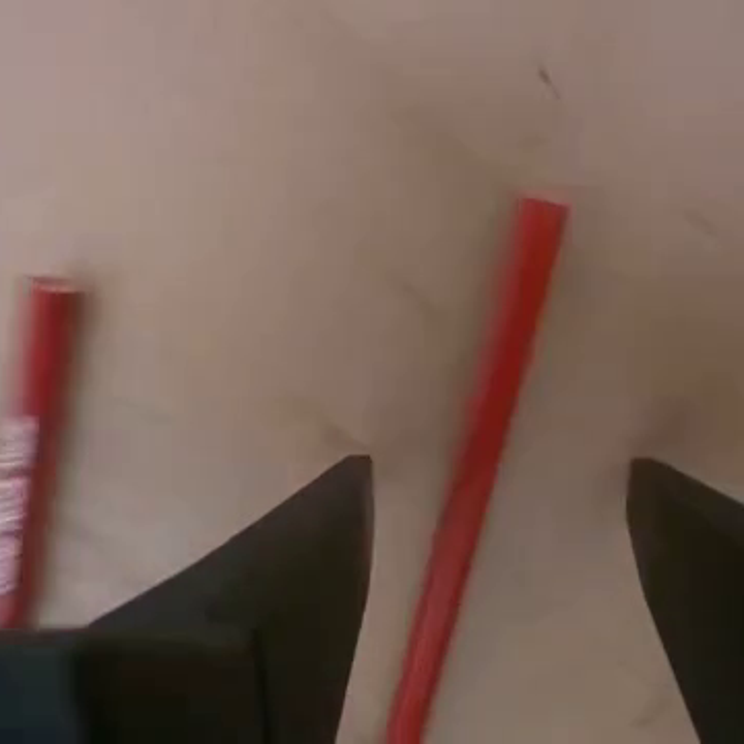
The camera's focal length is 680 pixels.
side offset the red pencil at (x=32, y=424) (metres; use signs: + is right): -0.079
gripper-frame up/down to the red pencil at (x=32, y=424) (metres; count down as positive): -0.009
